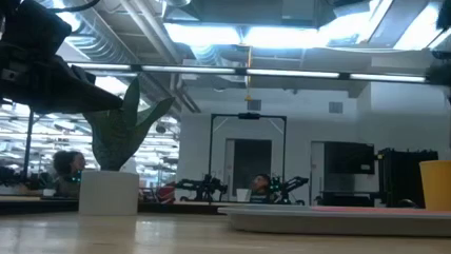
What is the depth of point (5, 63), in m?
0.31
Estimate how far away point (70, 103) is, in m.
0.39
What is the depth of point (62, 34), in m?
0.41
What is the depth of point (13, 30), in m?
0.37
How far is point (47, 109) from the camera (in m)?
0.38
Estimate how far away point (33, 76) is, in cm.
36.1
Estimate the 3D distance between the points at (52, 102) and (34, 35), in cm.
7.3
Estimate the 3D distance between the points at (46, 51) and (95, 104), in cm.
9.2
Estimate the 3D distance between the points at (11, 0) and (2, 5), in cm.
1.6
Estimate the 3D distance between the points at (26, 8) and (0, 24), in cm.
6.5
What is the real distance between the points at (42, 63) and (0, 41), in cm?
5.9
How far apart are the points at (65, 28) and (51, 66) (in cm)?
7.7
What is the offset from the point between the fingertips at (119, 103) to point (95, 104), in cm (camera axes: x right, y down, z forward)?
-2.2, 0.3, -1.2
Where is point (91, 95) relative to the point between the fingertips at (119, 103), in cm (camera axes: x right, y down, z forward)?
-2.5, -0.7, -1.5
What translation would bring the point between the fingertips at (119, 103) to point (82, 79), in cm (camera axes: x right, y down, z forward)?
-4.7, -3.0, 0.6
